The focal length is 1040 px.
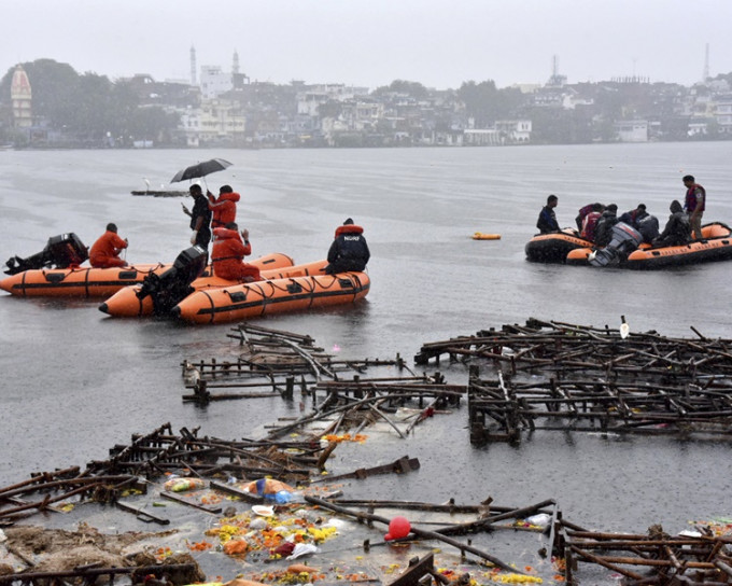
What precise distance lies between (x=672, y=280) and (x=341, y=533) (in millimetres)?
17526

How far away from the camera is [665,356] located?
1350 cm

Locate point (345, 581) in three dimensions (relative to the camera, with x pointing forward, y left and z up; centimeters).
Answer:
(800, 16, -222)

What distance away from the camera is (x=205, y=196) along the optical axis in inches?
912

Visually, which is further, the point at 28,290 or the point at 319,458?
the point at 28,290

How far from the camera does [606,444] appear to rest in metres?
11.4

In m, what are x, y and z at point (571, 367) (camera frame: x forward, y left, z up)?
(13.62, -2.70, -0.98)

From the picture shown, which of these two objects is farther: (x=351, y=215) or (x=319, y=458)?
(x=351, y=215)

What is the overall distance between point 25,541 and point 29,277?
1423 centimetres

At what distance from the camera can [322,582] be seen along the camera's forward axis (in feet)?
26.2

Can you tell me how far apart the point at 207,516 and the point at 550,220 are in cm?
2030

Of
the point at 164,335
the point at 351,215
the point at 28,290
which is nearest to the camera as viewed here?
the point at 164,335

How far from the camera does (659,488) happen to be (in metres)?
10.1

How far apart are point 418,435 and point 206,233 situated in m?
11.8

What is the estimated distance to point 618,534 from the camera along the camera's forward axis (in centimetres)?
820

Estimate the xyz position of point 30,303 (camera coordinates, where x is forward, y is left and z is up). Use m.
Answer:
(21.44, 6.94, -0.21)

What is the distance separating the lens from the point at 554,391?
478 inches

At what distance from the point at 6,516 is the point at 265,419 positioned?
3.87 meters

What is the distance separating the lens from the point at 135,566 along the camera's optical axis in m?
7.98

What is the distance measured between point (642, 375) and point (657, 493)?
3774 millimetres

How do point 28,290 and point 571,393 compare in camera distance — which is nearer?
point 571,393

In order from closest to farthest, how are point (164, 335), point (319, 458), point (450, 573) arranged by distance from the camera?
1. point (450, 573)
2. point (319, 458)
3. point (164, 335)

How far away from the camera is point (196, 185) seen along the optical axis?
20.7 meters
